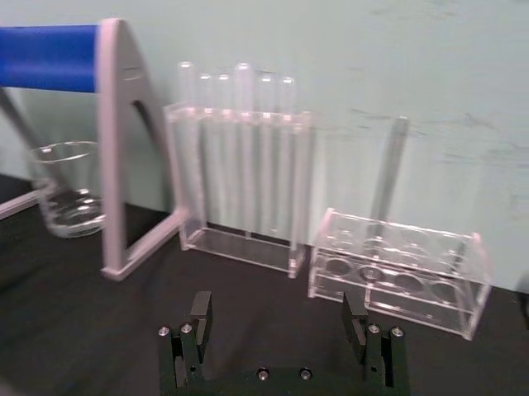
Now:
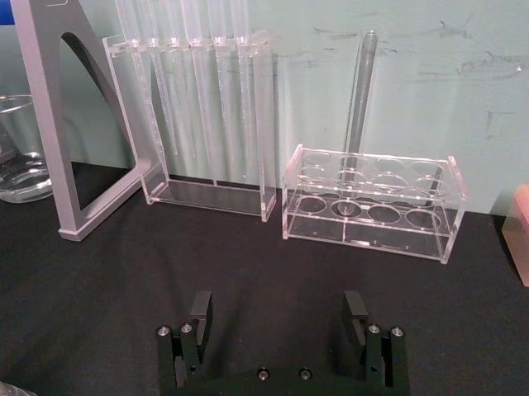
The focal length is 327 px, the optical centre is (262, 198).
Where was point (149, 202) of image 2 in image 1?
[184, 248]
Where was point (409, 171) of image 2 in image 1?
[434, 244]
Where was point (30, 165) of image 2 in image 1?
[81, 202]
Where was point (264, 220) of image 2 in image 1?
[293, 277]
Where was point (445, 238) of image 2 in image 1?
[469, 315]
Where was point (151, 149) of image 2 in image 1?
[192, 199]
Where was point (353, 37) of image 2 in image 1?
[386, 119]
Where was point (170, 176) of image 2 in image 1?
[207, 225]
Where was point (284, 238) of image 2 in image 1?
[310, 296]
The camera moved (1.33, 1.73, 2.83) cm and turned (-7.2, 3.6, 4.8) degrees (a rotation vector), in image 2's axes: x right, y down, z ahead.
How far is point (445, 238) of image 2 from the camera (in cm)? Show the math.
Same point in image 1: (469, 315)
Lens distortion: small
With the camera's turn undone = (469, 315) rotated by (7.2, -3.6, -4.8) degrees = (442, 252)
Parallax in y = 252 - 238 = 14 px
Pixels from centre = 252 - 198 = 54 px
Depth = (focal length * move down - pixels from centre * move ahead) / parallax = (327 * 1.73 - 54 * 2.83) / 14 = (565.71 - 152.82) / 14 = 412.89 / 14 = 29.5 cm
